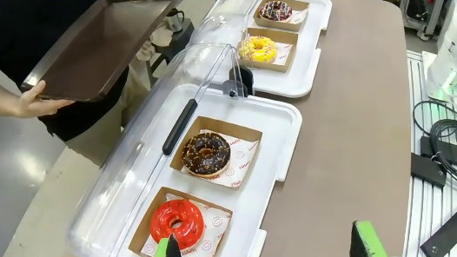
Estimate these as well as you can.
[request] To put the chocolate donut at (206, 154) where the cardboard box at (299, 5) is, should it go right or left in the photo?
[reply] right
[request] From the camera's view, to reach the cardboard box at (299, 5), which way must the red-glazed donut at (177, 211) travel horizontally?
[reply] right
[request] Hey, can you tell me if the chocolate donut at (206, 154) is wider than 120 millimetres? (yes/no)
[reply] no
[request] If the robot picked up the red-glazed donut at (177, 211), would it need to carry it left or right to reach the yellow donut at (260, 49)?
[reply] right
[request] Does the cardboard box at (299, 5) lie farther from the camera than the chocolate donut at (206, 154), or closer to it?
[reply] farther
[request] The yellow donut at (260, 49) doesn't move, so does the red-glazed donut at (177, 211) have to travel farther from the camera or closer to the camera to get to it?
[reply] farther
